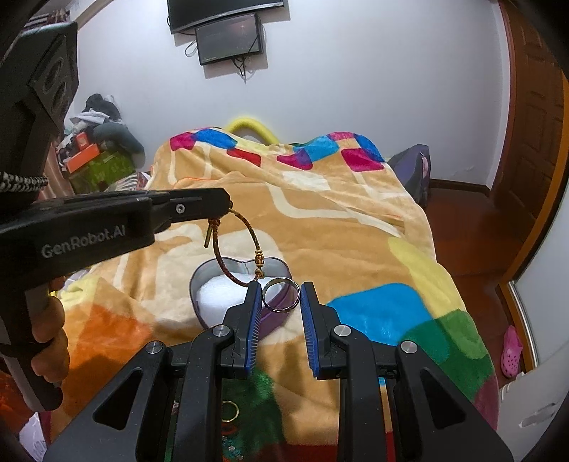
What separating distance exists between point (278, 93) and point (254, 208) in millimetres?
1189

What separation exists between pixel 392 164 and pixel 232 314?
1.447m

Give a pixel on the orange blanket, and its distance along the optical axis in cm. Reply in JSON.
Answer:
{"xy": [320, 220], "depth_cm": 29.6}

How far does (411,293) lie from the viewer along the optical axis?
0.189 m

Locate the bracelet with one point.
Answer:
(245,245)

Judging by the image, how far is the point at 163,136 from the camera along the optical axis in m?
1.396

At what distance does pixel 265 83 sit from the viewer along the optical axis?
1.122 meters

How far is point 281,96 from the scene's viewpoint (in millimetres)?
1171

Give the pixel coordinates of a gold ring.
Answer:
(230,411)

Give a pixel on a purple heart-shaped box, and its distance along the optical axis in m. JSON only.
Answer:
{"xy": [210, 270], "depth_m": 0.227}

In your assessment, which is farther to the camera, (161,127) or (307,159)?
(161,127)

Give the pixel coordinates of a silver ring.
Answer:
[281,295]

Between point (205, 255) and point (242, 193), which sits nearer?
point (205, 255)

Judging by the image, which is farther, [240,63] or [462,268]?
[240,63]

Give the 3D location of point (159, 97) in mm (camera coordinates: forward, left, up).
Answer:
(1186, 842, 990)

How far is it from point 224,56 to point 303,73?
1.607 feet

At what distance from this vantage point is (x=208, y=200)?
0.403 ft

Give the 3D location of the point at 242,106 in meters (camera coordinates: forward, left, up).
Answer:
(1.233, 0.223, 0.830)

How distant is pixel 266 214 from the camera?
1.008 ft

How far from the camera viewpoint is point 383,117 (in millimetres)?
1153

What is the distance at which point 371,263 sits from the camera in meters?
0.223

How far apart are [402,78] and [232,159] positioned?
125.6 centimetres
